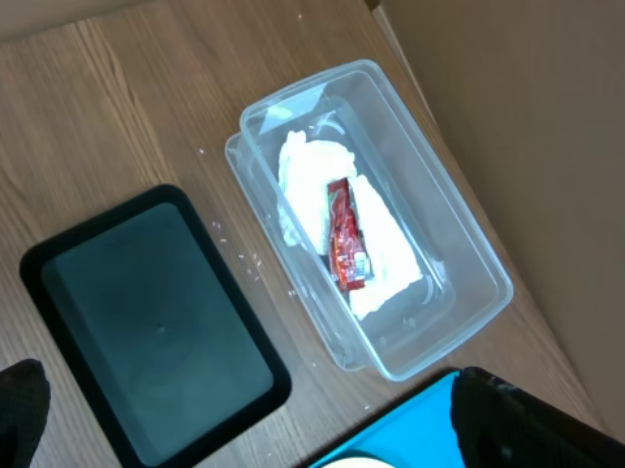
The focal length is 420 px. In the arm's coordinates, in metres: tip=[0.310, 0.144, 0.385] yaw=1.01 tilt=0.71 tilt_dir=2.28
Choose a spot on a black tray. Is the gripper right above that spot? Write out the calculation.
Black tray: pixel (154, 345)
Going straight down, the gripper lands at: (164, 339)
Gap right in the image ≈ -0.012 m
Gap up in the image ≈ -0.006 m
Image right, in the arm's axes = (cos(yaw), sin(yaw)) = (cos(1.01), sin(1.01)) = (0.532, 0.847)
Image up, in the arm's axes = (-sin(yaw), cos(yaw)) = (-0.847, 0.532)
Move = gap right · image right + gap up · image up = -0.012 · (0.532, 0.847) + (-0.006) · (-0.847, 0.532) = (-0.001, -0.013) m
Goal = tip + move = (0.310, 0.144) + (-0.001, -0.013) = (0.309, 0.131) m
Distance to move = √((-0.001)² + (-0.013)²) = 0.013 m
Lined up (within 0.02 m)? 0.013 < 0.02, so yes
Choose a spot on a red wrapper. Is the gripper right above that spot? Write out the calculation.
Red wrapper: pixel (345, 234)
Going straight down, the gripper lands at: (164, 339)
Gap right in the image ≈ 0.203 m
Gap up in the image ≈ 0.121 m
Image right, in the arm's axes = (cos(yaw), sin(yaw)) = (cos(1.01), sin(1.01)) = (0.532, 0.847)
Image up, in the arm's axes = (-sin(yaw), cos(yaw)) = (-0.847, 0.532)
Move = gap right · image right + gap up · image up = 0.203 · (0.532, 0.847) + 0.121 · (-0.847, 0.532) = (0.006, 0.236) m
Goal = tip + move = (0.310, 0.144) + (0.006, 0.236) = (0.316, 0.380) m
Distance to move = √(0.006² + 0.236²) = 0.236 m
Lined up (within 0.02 m)? 0.236 ≥ 0.02, so no
